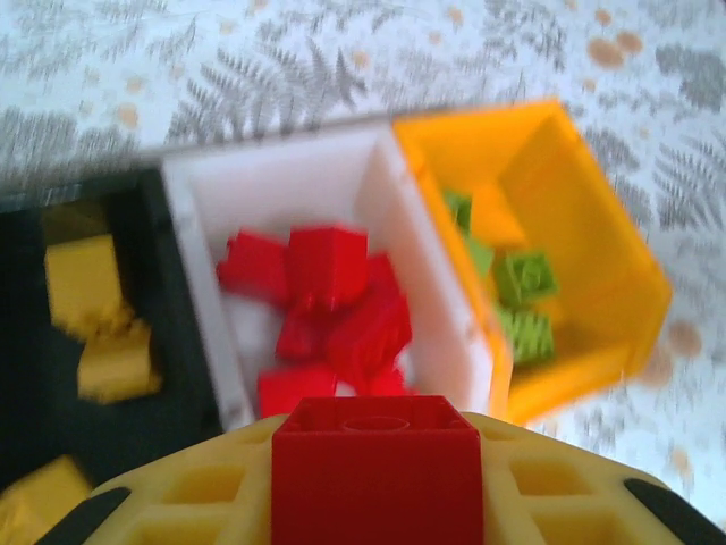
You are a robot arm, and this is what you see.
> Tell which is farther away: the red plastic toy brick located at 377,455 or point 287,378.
Point 287,378
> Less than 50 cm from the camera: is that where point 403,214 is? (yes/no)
Yes
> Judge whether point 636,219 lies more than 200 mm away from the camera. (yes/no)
Yes
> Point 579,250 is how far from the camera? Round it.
29 cm
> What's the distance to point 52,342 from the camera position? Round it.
24 cm
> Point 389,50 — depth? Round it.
38 cm
